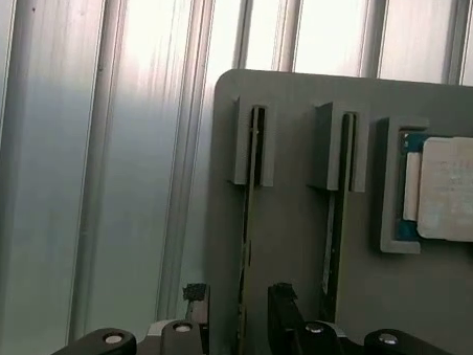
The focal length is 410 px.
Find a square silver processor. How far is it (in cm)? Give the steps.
Position in the image: (467, 200)
Endpoints: (464, 240), (470, 138)
Size in the image = √((470 - 464)² + (240 - 138)²) = 102 px
Physical size ≈ 4.3 cm
Depth = focal length · physical size / size in the image = 410 · 4.3 / 102 = 17.3 cm
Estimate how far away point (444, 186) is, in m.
0.171
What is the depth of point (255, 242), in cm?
18.2
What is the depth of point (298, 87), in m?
0.181
